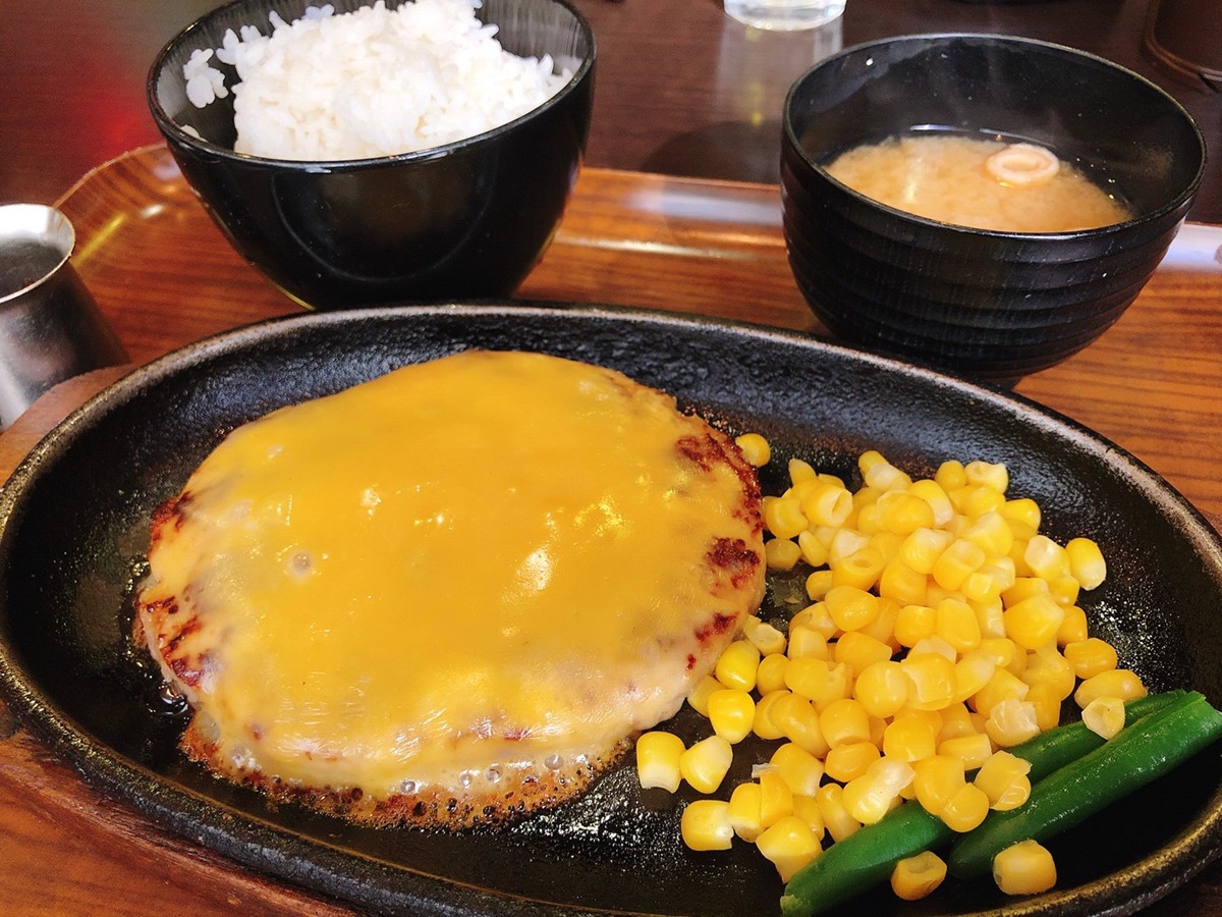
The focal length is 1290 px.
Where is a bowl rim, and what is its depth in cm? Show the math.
Location: (976, 230)
Endpoints: (781, 112), (1203, 164)
Size in pixels = √((1203 - 781)² + (164 - 112)²) = 425 px
Real size ≈ 10.3 cm
Distance = focal length · real size / size in pixels = 1290 · 10.3 / 425 = 31.3 cm
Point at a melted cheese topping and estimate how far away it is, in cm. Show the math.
Location: (448, 576)
Endpoints: (146, 630), (757, 518)
Size in pixels = √((757 - 146)² + (630 - 518)²) = 621 px
Real size ≈ 13.6 cm
Distance = focal length · real size / size in pixels = 1290 · 13.6 / 621 = 28.3 cm
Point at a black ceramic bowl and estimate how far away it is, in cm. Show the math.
Location: (964, 265)
Endpoints: (784, 218), (1199, 181)
Size in pixels = √((1199 - 784)² + (218 - 181)²) = 417 px
Real size ≈ 10.9 cm
Distance = focal length · real size / size in pixels = 1290 · 10.9 / 417 = 33.7 cm
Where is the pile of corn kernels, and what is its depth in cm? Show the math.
Location: (893, 661)
Endpoints: (684, 833), (1092, 540)
Size in pixels = √((1092 - 684)² + (833 - 540)²) = 502 px
Real size ≈ 11.0 cm
Distance = focal length · real size / size in pixels = 1290 · 11.0 / 502 = 28.3 cm
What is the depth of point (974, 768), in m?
0.263
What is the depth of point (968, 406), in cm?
32.5
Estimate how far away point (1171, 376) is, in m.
0.371
